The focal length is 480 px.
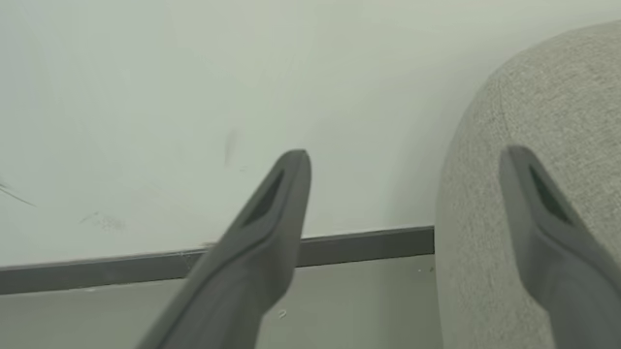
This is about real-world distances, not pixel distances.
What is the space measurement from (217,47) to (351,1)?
0.378 ft

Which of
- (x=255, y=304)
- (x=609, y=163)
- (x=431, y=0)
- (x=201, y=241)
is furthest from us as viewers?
(x=201, y=241)

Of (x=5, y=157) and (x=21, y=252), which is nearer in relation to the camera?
(x=5, y=157)

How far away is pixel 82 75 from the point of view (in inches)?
16.93

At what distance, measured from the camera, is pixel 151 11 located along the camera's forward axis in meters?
0.38

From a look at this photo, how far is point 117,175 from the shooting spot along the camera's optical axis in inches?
19.90

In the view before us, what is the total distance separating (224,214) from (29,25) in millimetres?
243

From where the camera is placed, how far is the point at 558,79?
0.21 meters

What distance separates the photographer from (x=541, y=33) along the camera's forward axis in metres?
0.35

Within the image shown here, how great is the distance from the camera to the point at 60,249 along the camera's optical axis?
1.953ft

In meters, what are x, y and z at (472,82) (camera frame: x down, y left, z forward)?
(-0.077, -0.137, 0.388)

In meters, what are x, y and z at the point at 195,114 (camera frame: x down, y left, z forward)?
(-0.054, 0.100, 0.444)

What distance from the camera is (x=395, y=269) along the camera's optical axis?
537mm

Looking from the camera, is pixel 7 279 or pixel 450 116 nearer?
pixel 450 116

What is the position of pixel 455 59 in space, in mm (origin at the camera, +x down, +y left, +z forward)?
(-94, -119, 376)

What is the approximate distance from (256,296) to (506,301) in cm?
12.1

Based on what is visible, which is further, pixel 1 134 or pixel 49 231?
pixel 49 231

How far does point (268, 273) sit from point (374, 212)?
427mm

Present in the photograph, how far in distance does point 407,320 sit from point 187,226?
0.25m

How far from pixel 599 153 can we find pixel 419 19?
22.5 cm

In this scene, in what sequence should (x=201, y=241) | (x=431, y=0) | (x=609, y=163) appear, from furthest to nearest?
(x=201, y=241) > (x=431, y=0) > (x=609, y=163)

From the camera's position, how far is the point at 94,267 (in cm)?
60.7

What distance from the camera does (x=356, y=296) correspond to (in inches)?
20.73
